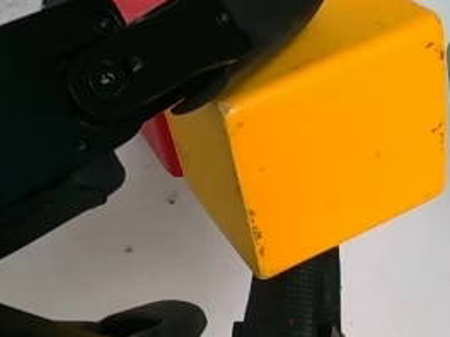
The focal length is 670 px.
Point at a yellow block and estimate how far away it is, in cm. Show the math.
Pixel: (323, 145)
Opposite edges: (219, 228), (440, 33)
Span in pixels = sqrt((440 - 219)**2 + (228 - 33)**2) = 295 px
True span ~ 6.2 cm
Distance = focal length * true span / span in pixels = 670 * 6.2 / 295 = 14.1 cm
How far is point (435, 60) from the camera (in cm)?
13.2
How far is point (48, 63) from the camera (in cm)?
8.8
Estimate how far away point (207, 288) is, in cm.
28.2
